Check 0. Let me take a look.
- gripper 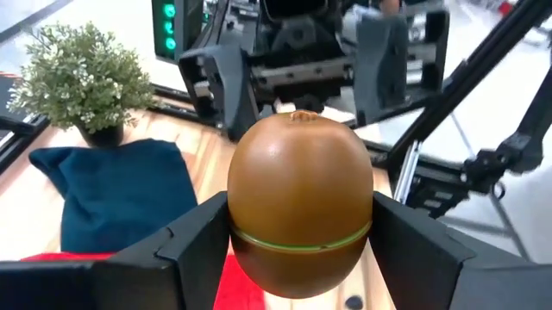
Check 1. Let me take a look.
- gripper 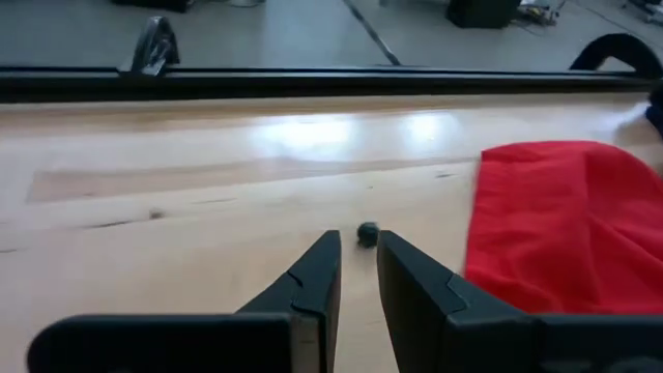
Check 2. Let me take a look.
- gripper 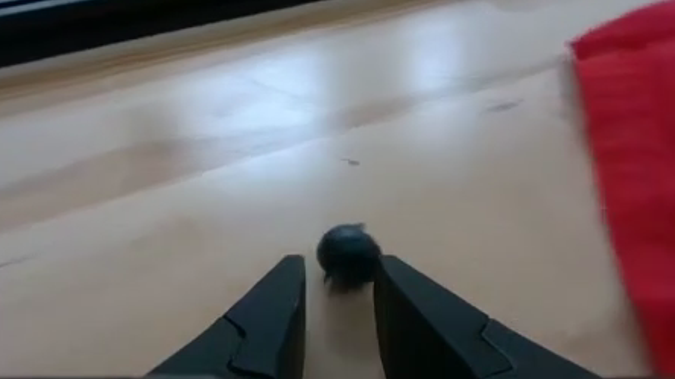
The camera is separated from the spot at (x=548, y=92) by 18.6cm.
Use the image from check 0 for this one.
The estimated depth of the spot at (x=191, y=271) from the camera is 6.7cm.
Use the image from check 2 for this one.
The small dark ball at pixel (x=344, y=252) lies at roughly 11.1cm from the camera.
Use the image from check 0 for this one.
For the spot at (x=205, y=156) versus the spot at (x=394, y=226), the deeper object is the spot at (x=205, y=156).
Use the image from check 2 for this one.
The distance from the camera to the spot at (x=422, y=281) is 9.2cm.
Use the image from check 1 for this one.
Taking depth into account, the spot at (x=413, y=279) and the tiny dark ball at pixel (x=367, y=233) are 12.2cm apart.
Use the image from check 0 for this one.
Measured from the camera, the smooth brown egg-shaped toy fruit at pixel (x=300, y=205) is 7.9cm away.
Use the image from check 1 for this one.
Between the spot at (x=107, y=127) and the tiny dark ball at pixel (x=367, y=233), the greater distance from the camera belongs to the spot at (x=107, y=127).
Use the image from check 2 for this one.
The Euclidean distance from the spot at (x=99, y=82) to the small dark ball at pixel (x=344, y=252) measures 12.9cm.
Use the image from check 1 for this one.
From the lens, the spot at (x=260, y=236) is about 19.2cm away.
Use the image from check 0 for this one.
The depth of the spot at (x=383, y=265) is 9.3cm.
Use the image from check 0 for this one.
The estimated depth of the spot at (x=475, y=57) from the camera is 45.9cm.
